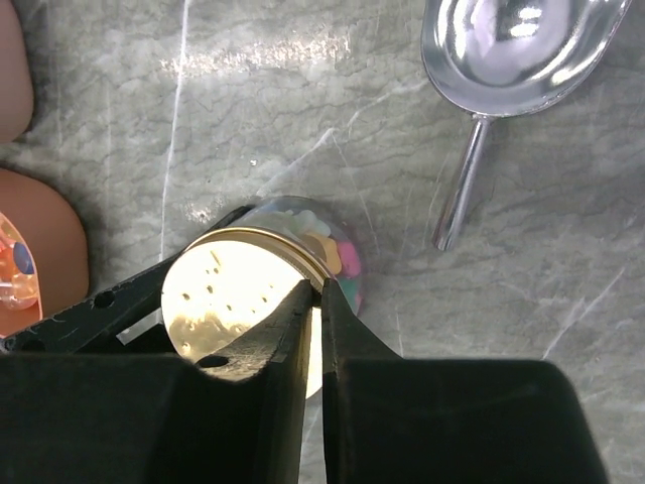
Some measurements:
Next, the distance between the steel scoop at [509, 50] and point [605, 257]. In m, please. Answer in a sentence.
It's about 0.106 metres.

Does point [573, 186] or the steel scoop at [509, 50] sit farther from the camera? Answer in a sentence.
I think point [573, 186].

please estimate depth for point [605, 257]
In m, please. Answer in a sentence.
Point [605, 257] sits about 0.183 metres away.

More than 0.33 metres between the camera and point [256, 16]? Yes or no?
no

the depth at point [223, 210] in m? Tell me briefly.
Approximately 0.226 metres.

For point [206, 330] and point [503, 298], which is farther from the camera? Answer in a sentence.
Point [503, 298] is farther.

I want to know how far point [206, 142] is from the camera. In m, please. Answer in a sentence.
It's roughly 0.212 metres from the lens.

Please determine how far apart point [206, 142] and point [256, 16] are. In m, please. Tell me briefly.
About 0.068 metres.

